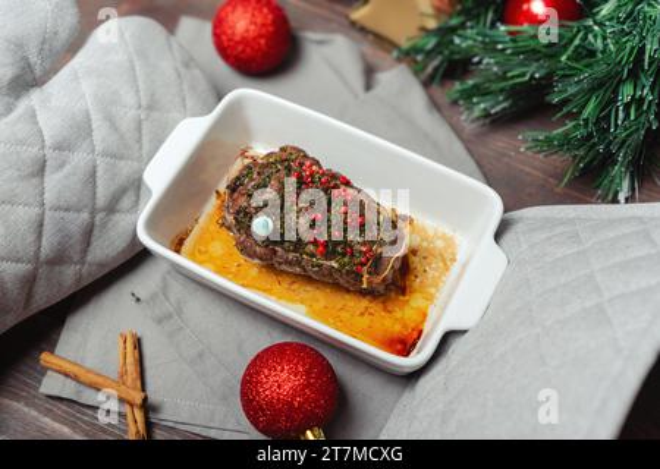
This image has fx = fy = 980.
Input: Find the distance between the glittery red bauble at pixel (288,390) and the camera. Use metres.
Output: About 0.592 metres.
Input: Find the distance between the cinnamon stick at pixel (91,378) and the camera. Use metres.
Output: About 0.638 metres.
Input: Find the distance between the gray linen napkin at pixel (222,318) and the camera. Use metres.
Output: About 0.671 metres.
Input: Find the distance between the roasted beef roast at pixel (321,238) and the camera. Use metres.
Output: About 0.634 metres.
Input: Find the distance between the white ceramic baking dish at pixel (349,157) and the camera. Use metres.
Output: About 0.692 metres.
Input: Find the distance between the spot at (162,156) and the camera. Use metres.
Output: About 0.664 metres.
